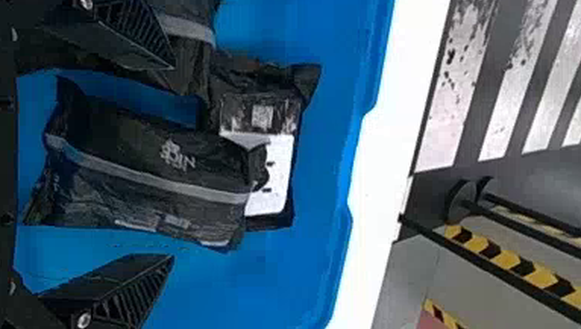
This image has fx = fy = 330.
For this image, determine the depth of the white-labelled packet located at (270,162). 23.9 centimeters
camera to the grey-striped black packet located at (149,173) distance pls 18.9 centimeters
What distance separates the surface at (193,21) from the camera? 17.8 centimeters
Give the depth of the surface at (417,235) relative to the camera. 209.3 centimeters
Camera distance of the surface at (549,181)? 338.6 centimeters
From the camera's point of view, is the surface at (568,117) or the surface at (105,250) farther away? the surface at (568,117)
I need to know if the surface at (399,296) is closer than 500 centimeters to the camera. yes
